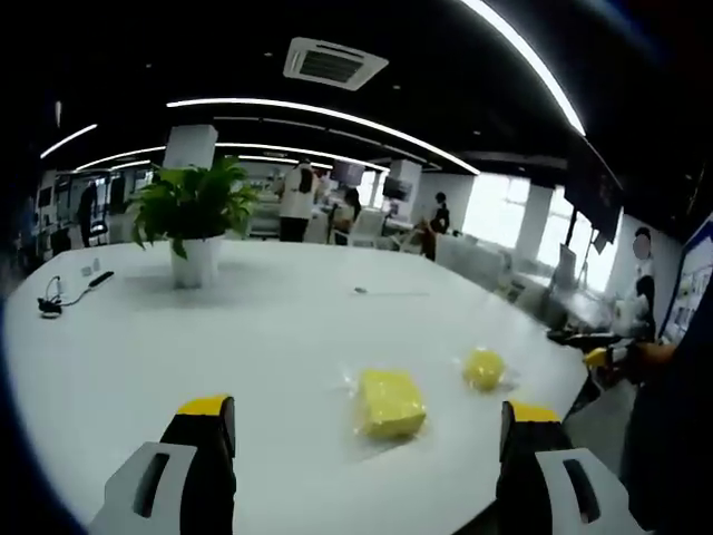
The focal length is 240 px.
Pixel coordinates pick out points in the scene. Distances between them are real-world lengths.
Query: How long would a straight line from the spot at pixel (x=211, y=227) to the spot at pixel (x=357, y=181) be? Tell me briefly.
Result: I'd say 3.36 m.
Query: Guess how far the spot at pixel (x=211, y=227) is from the lens. Tell me briefly.
Result: It's roughly 0.46 m from the lens.
Query: Which of these two is further from the camera: the spot at pixel (x=433, y=186), the spot at pixel (x=244, y=116)? Tell me briefly.
Result: The spot at pixel (x=433, y=186) sits farther back.
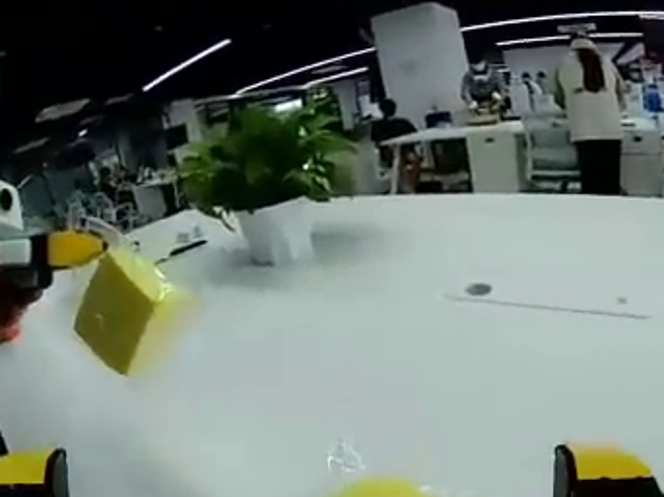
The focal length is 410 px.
Query: How long would a straight line from the spot at pixel (x=111, y=134) to the spot at pixel (x=245, y=204) be? Tell me briefly.
Result: I'd say 5.91 m.
Query: Guess how far the spot at pixel (x=202, y=360) is from the lens. Tell me briefly.
Result: It's roughly 0.54 m from the lens.
Query: Which of these two is further from the camera: the spot at pixel (x=245, y=204), the spot at pixel (x=546, y=150)? Tell me briefly.
Result: The spot at pixel (x=546, y=150) sits farther back.
